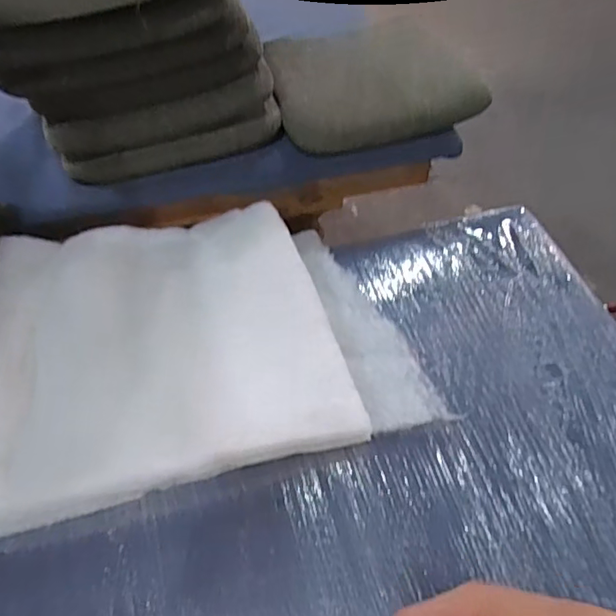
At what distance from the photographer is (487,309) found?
967 mm

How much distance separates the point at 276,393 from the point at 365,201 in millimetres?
1472

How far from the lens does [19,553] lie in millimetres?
731

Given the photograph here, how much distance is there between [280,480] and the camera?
77.8 centimetres

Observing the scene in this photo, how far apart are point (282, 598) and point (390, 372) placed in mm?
373

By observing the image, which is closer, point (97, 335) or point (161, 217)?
point (97, 335)

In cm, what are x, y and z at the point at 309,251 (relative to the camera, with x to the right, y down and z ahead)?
(0.2, -11.5, 105.6)

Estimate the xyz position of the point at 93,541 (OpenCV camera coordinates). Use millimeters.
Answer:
(-300, 326, 734)

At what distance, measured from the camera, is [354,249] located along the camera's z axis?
1075mm

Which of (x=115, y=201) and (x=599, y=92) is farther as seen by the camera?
(x=599, y=92)

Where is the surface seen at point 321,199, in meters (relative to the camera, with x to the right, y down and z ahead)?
(0.029, -0.241, 1.159)

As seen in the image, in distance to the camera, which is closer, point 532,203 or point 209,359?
point 209,359

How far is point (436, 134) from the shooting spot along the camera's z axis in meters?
1.079

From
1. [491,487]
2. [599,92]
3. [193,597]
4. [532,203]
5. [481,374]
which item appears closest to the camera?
[193,597]

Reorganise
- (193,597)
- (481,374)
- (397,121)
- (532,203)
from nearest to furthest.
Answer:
(193,597)
(481,374)
(397,121)
(532,203)

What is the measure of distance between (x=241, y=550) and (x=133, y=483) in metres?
0.186

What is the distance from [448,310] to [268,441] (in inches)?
16.76

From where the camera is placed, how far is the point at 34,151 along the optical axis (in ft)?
3.627

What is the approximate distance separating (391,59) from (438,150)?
9.09 inches

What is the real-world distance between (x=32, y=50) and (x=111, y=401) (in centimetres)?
53.7

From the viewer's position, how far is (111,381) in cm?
80.8

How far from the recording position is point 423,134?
106.7 centimetres

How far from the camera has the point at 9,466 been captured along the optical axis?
73.3 cm
